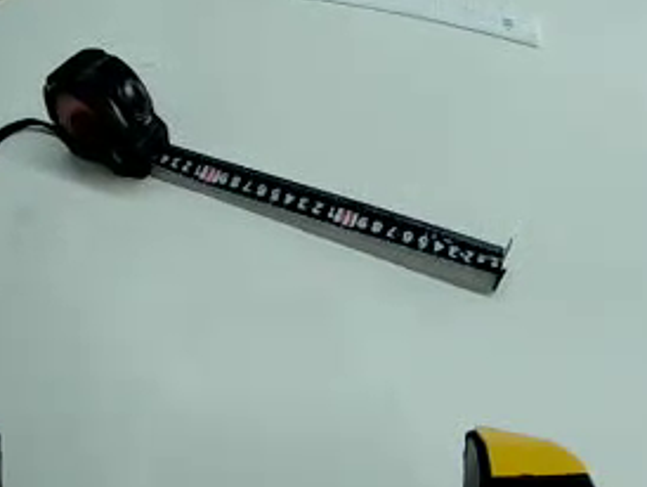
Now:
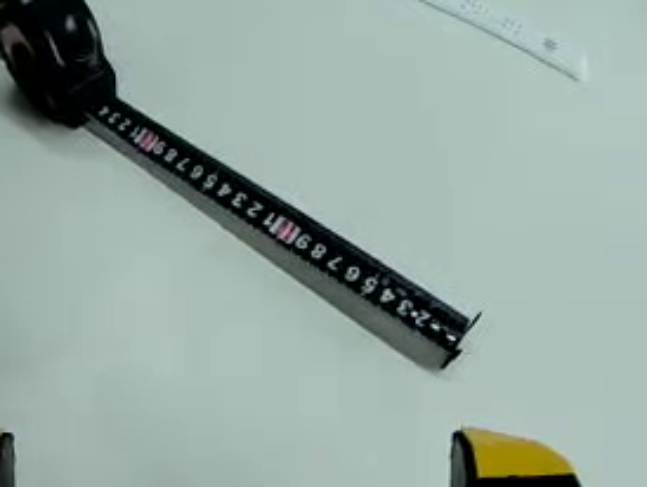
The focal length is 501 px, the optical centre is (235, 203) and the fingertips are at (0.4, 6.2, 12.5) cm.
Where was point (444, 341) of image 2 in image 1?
[490, 268]
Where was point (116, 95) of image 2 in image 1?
[170, 143]
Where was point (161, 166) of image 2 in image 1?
[230, 192]
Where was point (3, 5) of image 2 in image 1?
[54, 85]
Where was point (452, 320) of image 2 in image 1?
[491, 251]
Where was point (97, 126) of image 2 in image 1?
[163, 172]
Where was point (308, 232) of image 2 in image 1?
[364, 215]
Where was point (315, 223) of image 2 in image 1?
[368, 206]
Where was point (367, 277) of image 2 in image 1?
[419, 237]
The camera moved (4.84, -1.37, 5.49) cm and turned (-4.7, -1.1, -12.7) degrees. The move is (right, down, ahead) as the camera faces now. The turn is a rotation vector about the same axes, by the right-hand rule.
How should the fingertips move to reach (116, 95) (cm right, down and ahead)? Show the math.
In image 1: (170, 143)
Lens distortion: small
Corrected for the turn = (170, 143) rotated by (4.7, 1.1, 12.7) degrees = (198, 89)
Shift in x = 198 - 116 = 82 px
Pixels from centre = 198 - 235 = -37 px
Depth = (focal length * move right - pixels from centre * move ahead) / shift = (501 * 4.84 - (-37) * 5.49) / 82 = (2424.84 - (-203.13)) / 82 = 2627.97 / 82 = 32.0 cm
Right of the camera ≈ -7.9 cm
Down from the camera ≈ -7.1 cm
From the fingertips = (right, down, depth) - fingertips = (-7.9, -7.1, 32.0) - (0.4, 6.2, 12.5) = (-8.3, -13.3, 19.5) cm
Between the fingers? no
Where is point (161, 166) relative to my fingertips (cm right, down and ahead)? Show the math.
In image 1: (230, 192)
Lens distortion: small
Corrected for the turn = (230, 192) rotated by (4.7, 1.1, 12.7) degrees = (247, 151)
Shift in x = 247 - 161 = 86 px
Pixels from centre = 247 - 235 = 12 px
Depth = (focal length * move right - pixels from centre * move ahead) / shift = (501 * 4.84 - 12 * 5.49) / 86 = (2424.84 - 65.88) / 86 = 2358.96 / 86 = 27.4 cm
Right of the camera = (x - centre x) * depth / focal length = (161 - 235) * 27.4 / 501 = -4.0 cm
Down from the camera = (y - centre y) * depth / focal length = (166 - 203) * 27.4 / 501 = -2.0 cm
From the fingertips = (right, down, depth) - fingertips = (-4.0, -2.0, 27.4) - (0.4, 6.2, 12.5) = (-4.4, -8.2, 14.9) cm
Between the fingers? no
